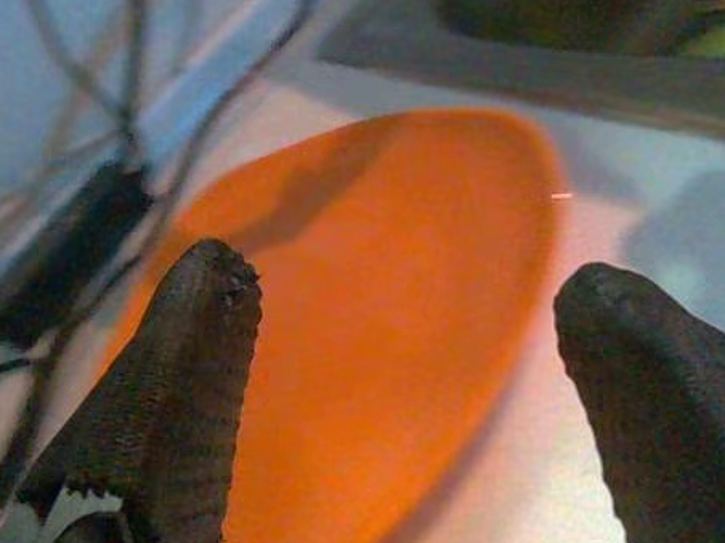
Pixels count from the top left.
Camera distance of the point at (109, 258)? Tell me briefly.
Roughly 40.7 cm.
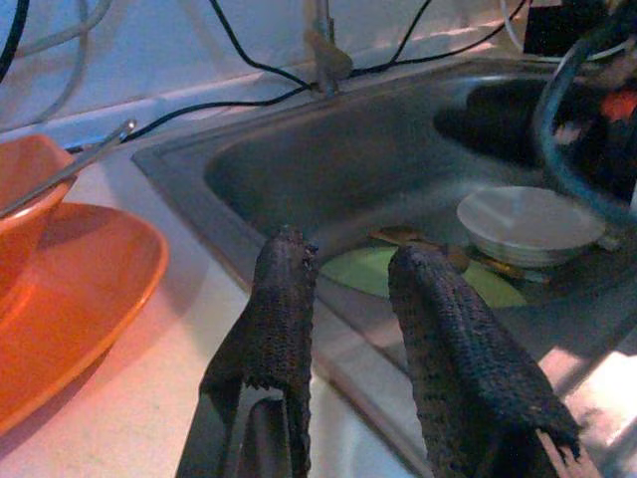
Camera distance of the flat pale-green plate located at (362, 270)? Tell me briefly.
Roughly 44.7 cm.
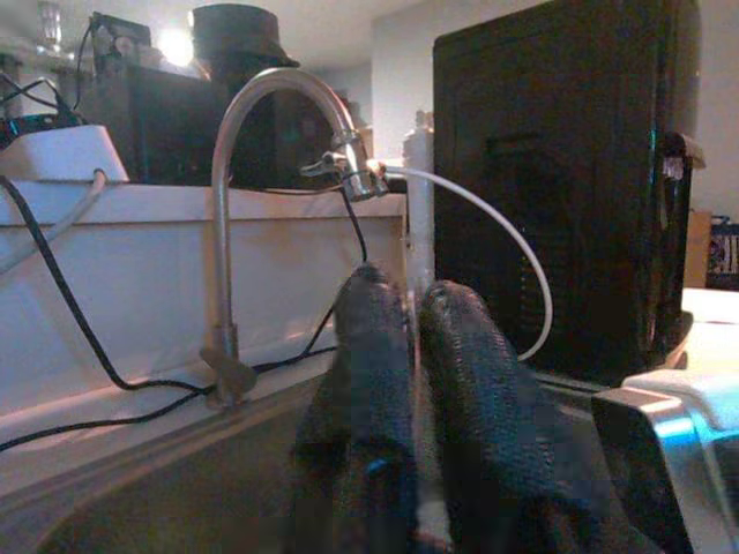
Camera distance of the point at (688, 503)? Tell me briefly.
Roughly 11.2 cm.
